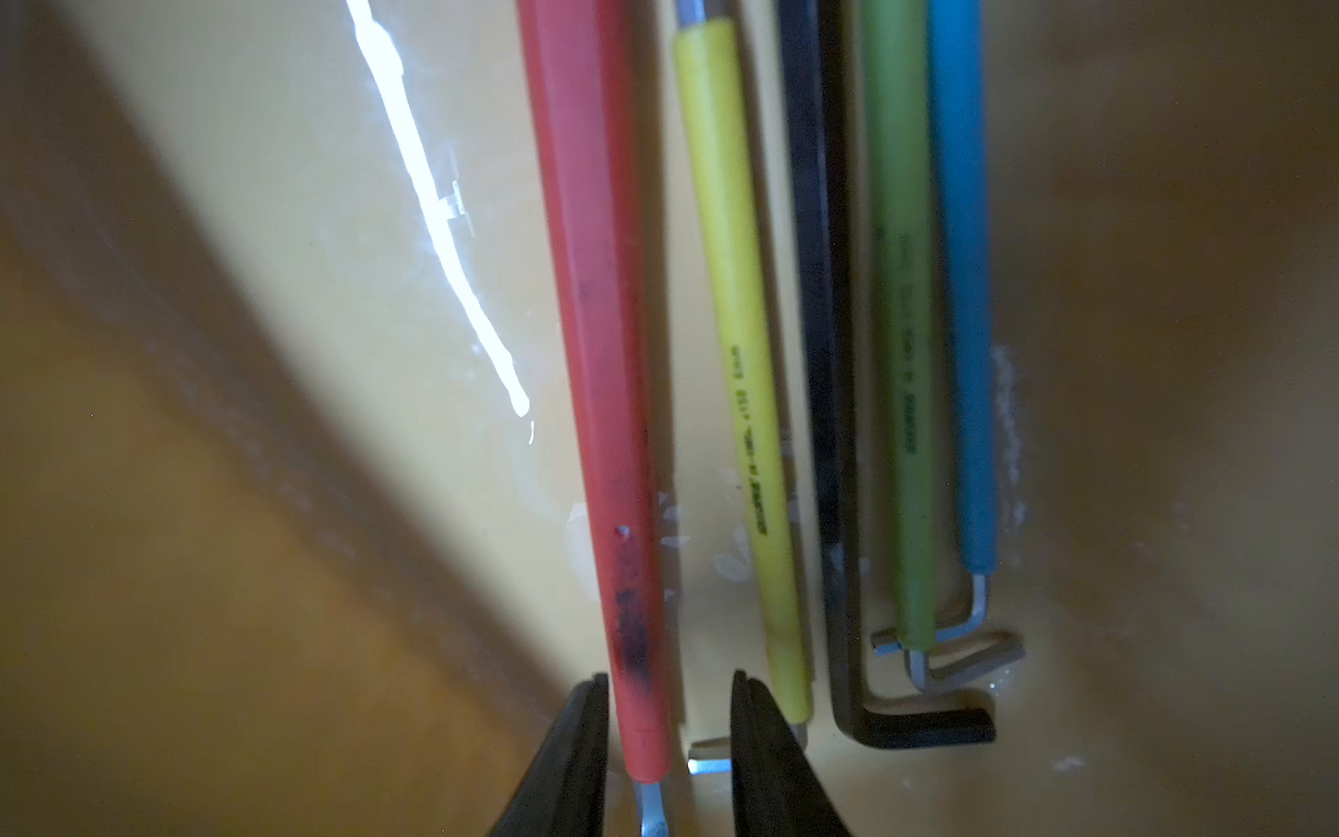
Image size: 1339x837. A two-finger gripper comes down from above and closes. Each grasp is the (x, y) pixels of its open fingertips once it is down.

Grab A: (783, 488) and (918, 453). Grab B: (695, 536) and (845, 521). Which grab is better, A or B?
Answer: B

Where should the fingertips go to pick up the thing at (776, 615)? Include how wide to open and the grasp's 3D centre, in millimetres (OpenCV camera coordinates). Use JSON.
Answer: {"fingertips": [[697, 561], [843, 541]], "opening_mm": 30, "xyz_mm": [22, 24, 97]}

